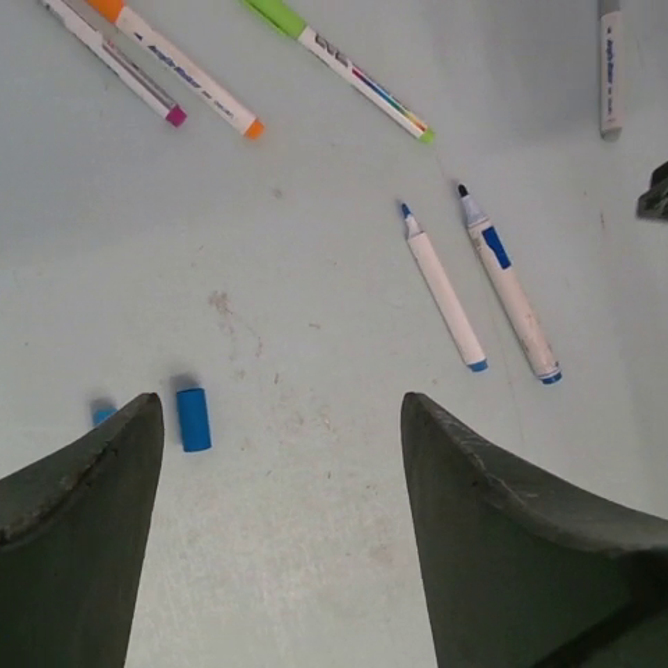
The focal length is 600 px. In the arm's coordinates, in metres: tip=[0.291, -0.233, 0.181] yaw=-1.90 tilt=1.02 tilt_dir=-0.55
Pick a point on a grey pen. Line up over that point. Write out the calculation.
Grey pen: pixel (610, 71)
Spot straight below the gripper: (175, 401)
Error right in the picture ≈ 0.303 m
Error up in the picture ≈ 0.233 m
Picture right, in the arm's axes = (cos(yaw), sin(yaw)) = (cos(-1.90), sin(-1.90)) = (-0.323, -0.946)
Picture up, in the arm's axes = (-sin(yaw), cos(yaw)) = (0.946, -0.323)
Move = error right × picture right + error up × picture up = 0.303 × (-0.323, -0.946) + 0.233 × (0.946, -0.323) = (0.123, -0.362) m
Target = tip + move = (0.291, -0.233) + (0.123, -0.362) = (0.414, -0.595) m
Length of the move = √(0.123² + (-0.362)²) = 0.382 m
Already lined up (within 0.02 m)? 0.382 ≥ 0.02, so no
